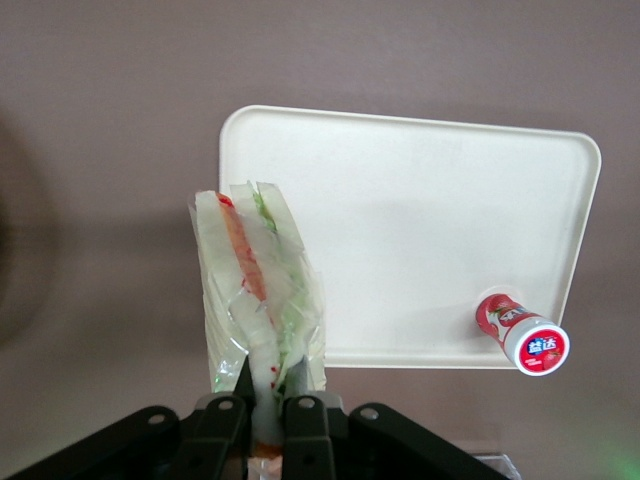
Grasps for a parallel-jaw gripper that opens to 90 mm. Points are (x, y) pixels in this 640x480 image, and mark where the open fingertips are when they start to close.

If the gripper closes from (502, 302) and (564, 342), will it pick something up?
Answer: Yes

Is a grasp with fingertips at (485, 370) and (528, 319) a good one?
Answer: No

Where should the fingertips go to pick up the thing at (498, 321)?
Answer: [[497, 362], [550, 308]]

